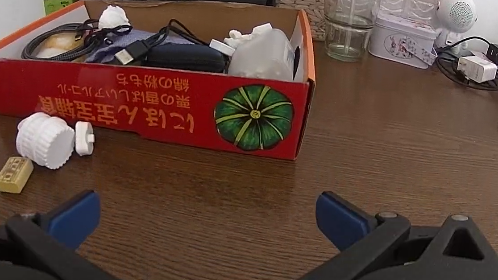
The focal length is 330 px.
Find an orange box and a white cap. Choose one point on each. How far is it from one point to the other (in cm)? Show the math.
Orange box: pixel (222, 112), depth ≈ 24.9 cm
White cap: pixel (83, 128), depth ≈ 25.4 cm
Gap across the image ≈ 11.2 cm
Depth gap = 25.4 − 24.9 = 0.5 cm
Distance = √(gap across the image² + depth gap²) = √(11.2² + 0.5²) = 11.2 cm
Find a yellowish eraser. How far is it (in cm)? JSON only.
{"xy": [11, 180], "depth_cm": 21.7}
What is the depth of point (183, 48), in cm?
28.2
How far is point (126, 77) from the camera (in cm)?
25.0
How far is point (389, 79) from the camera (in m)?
0.403
